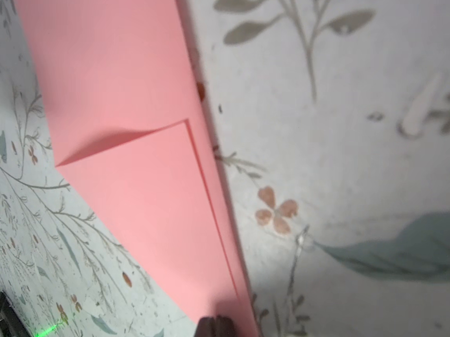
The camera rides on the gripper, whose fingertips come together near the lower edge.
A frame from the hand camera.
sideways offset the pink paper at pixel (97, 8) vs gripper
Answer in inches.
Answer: 1.5in left, roughly.
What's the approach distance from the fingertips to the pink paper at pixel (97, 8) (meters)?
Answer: It's 0.043m.
